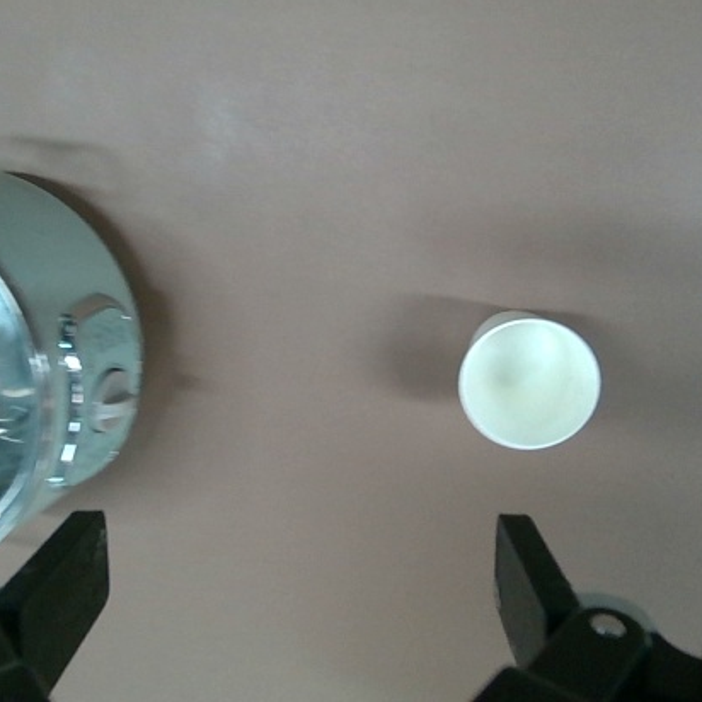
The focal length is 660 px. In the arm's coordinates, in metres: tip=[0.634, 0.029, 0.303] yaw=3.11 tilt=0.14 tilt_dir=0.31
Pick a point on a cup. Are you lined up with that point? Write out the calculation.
Cup: pixel (539, 411)
Where the gripper would land: (386, 329)
Error right in the image ≈ 0.095 m
Error up in the image ≈ -0.035 m
Image right, in the arm's axes = (cos(yaw), sin(yaw)) = (cos(3.11), sin(3.11)) = (-1.000, 0.032)
Image up, in the arm's axes = (-sin(yaw), cos(yaw)) = (-0.032, -1.000)
Move = error right × image right + error up × image up = 0.095 × (-1.000, 0.032) + (-0.035) × (-0.032, -1.000) = (-0.094, 0.038) m
New position = tip + move = (0.634, 0.029) + (-0.094, 0.038) = (0.540, 0.067) m
Length of the move = √((-0.094)² + 0.038²) = 0.101 m
Lined up (within 0.02 m)? 0.101 ≥ 0.02, so no
